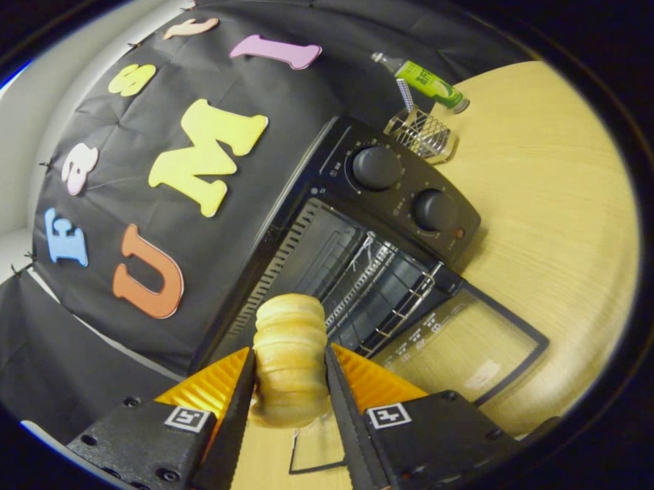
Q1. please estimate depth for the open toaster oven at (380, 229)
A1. 18.1 centimeters

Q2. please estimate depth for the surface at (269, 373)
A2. 10.9 centimeters

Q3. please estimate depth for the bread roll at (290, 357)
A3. 11.7 centimeters

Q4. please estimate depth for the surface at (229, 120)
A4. 55.8 centimeters

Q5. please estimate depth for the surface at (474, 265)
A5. 20.8 centimeters

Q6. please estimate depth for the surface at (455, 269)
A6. 23.1 centimeters

